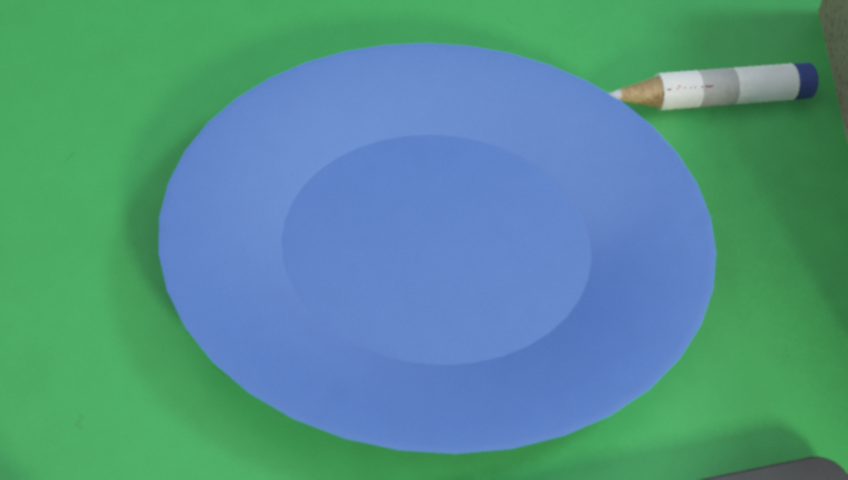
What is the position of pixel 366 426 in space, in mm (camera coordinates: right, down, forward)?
(-19, 63, 411)

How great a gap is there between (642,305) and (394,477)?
11.6 centimetres

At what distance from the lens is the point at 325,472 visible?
417 millimetres

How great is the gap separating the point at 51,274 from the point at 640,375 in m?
0.226

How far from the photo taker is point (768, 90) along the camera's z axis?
54.8 centimetres

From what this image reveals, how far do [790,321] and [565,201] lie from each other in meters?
0.101

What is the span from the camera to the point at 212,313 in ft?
1.452

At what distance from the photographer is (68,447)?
419 millimetres

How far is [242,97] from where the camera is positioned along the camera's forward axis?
0.519 metres

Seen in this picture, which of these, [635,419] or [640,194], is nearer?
[635,419]

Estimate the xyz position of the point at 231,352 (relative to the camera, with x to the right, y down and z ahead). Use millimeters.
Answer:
(-68, 40, 430)

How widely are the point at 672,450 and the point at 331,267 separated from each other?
14.6 centimetres

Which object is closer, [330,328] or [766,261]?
[330,328]

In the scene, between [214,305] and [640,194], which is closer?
[214,305]

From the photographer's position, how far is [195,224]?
472 mm

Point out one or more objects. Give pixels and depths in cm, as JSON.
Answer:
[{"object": "plate", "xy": [437, 248], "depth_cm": 48.4}]

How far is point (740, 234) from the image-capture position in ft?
1.648

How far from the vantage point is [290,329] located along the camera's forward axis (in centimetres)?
44.7
